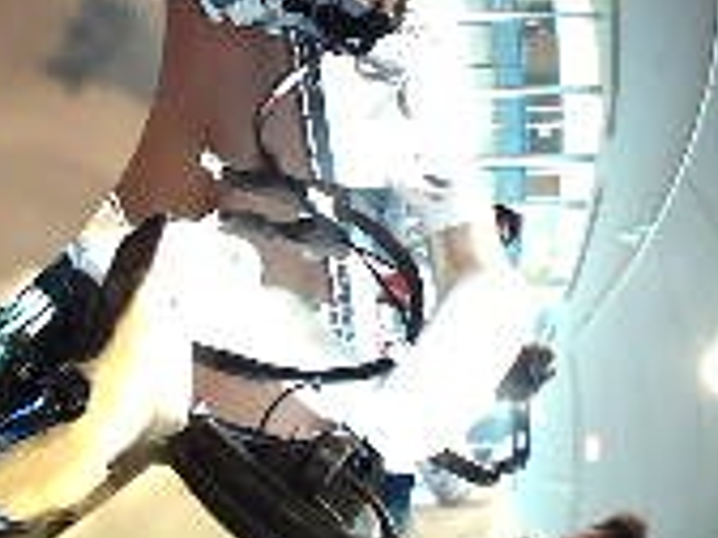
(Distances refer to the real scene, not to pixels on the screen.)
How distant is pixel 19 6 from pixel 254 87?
7.367 feet

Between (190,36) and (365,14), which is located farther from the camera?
(190,36)

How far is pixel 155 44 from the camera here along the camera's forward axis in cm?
40.8

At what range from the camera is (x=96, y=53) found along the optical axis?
302 mm

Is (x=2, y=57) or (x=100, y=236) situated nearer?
(x=2, y=57)

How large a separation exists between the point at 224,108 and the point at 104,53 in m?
1.703

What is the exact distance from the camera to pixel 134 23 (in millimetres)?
347

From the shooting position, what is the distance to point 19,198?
0.260m

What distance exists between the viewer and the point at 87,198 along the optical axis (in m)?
0.365

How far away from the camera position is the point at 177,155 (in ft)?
4.803

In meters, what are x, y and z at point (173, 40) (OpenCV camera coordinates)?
(-0.972, -1.166, 1.220)

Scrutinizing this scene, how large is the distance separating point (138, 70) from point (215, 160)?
1.430 meters

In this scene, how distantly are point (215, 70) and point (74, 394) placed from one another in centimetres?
200.8

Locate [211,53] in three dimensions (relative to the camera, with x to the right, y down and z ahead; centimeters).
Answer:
(-89.7, -130.3, 154.9)

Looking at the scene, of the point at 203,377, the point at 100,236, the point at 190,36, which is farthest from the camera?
the point at 203,377

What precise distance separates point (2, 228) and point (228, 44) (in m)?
2.112

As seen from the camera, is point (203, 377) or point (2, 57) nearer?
point (2, 57)

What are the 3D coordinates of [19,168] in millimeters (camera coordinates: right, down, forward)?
(-417, -88, 249)

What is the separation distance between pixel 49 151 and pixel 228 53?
1.979 meters

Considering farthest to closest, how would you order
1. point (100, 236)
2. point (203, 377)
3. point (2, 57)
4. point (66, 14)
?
point (203, 377)
point (100, 236)
point (66, 14)
point (2, 57)

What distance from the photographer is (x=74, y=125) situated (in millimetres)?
311

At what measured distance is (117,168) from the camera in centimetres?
40.5

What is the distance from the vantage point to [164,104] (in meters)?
1.292
